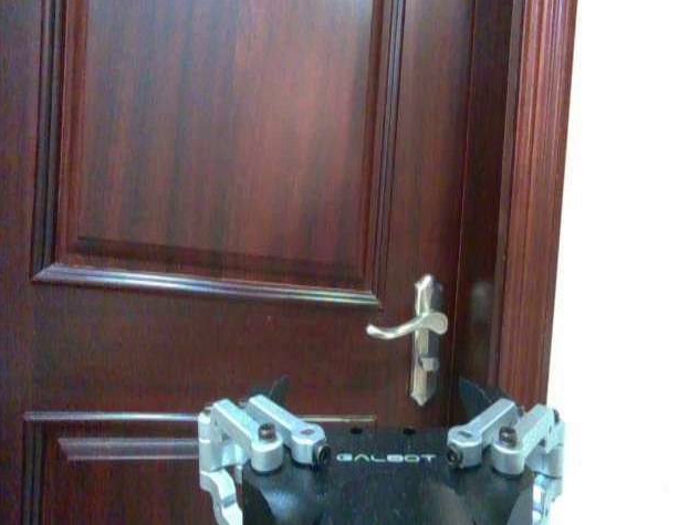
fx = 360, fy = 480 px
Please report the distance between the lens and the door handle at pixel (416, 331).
52.7 cm
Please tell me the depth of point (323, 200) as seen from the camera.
52.7 cm
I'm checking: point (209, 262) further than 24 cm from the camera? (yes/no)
yes
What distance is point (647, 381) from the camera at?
50.4 cm
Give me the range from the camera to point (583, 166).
47.6 cm
